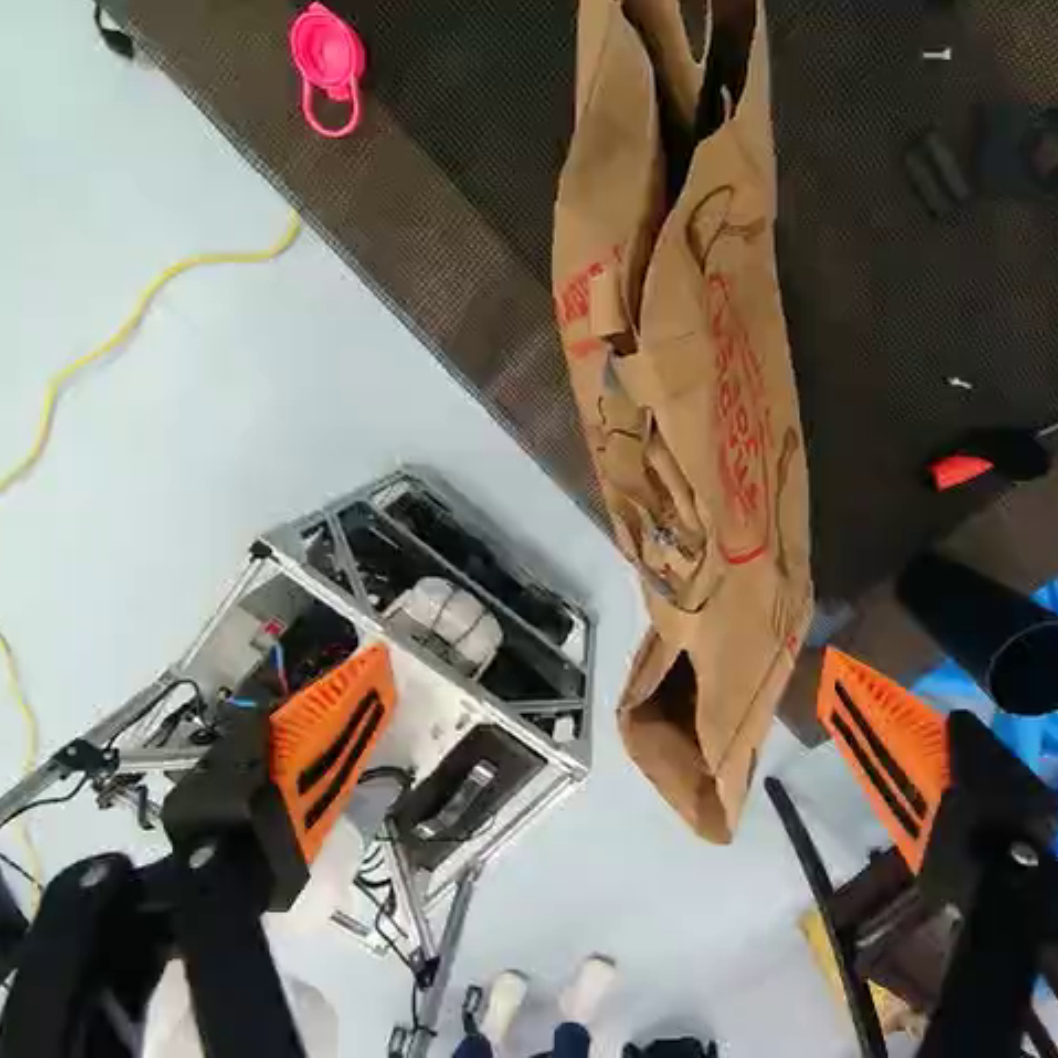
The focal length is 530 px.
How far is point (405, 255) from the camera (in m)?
0.467
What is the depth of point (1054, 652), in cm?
44.6
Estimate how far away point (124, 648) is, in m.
1.349
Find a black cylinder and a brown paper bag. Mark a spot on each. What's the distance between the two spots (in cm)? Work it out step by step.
Black cylinder: at (1032, 659), depth ≈ 45.8 cm
Brown paper bag: at (663, 217), depth ≈ 19.9 cm
Difference in the image plane ≈ 41.5 cm
Depth difference = 45.8 - 19.9 = 25.9 cm
Total distance = sqrt(difference in the image plane^2 + depth difference^2) = sqrt(41.5^2 + 25.9^2) = 48.9 cm
